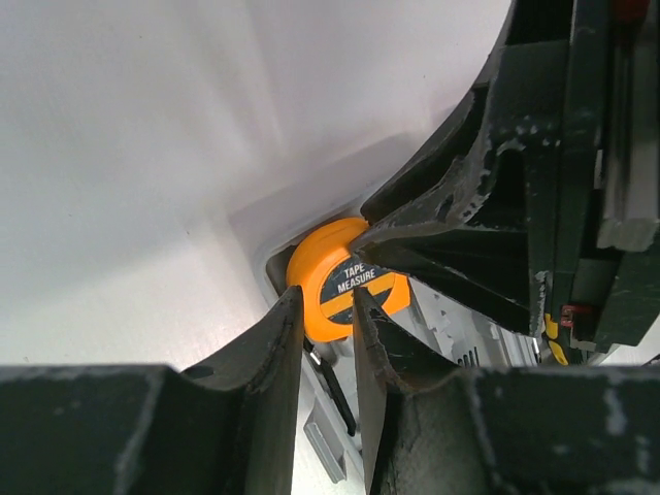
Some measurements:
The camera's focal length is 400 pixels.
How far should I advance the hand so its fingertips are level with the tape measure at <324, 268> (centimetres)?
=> 2.9 cm
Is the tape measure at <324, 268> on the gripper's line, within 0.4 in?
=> no
